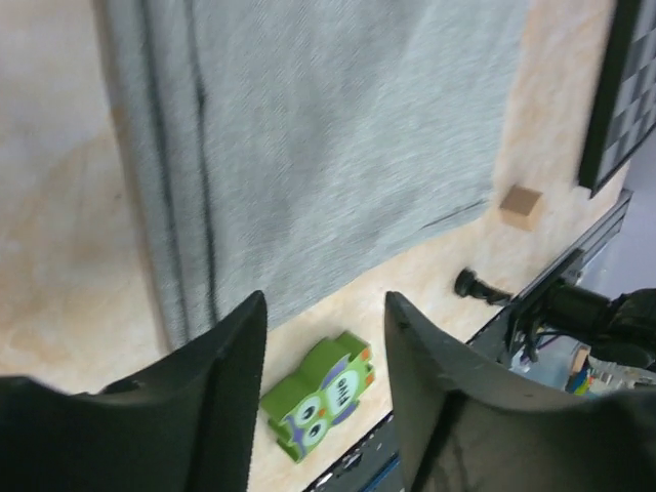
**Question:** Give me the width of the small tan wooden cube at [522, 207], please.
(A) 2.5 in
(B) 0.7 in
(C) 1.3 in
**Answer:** C

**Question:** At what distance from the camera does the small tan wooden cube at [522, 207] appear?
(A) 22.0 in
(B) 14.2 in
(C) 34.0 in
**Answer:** B

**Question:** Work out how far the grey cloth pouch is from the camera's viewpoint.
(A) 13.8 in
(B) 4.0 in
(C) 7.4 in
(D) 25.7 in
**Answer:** C

